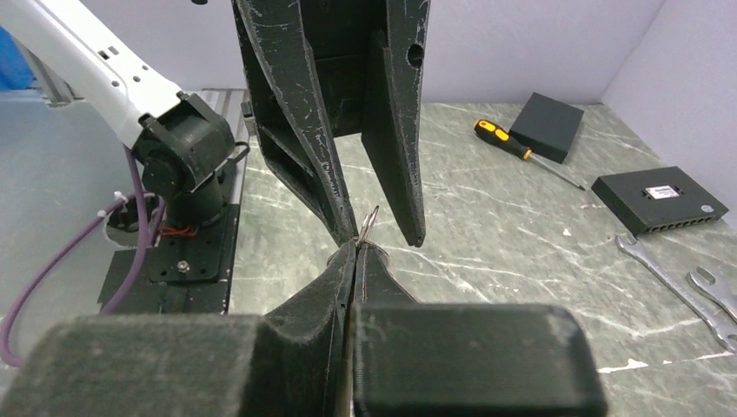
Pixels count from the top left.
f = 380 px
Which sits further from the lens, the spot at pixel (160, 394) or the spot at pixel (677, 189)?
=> The spot at pixel (677, 189) lies farther out.
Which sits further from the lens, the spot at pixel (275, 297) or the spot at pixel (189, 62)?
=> The spot at pixel (189, 62) lies farther out.
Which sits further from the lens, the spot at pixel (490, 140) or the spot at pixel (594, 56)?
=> The spot at pixel (594, 56) lies farther out.
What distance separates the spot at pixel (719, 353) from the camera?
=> The spot at pixel (719, 353) sits about 0.410 meters away.
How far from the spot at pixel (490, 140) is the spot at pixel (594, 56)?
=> About 0.308 meters apart.
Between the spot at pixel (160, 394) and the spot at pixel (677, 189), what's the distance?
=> They're about 0.714 meters apart.
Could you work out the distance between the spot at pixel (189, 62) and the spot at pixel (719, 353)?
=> Looks like 0.821 meters.
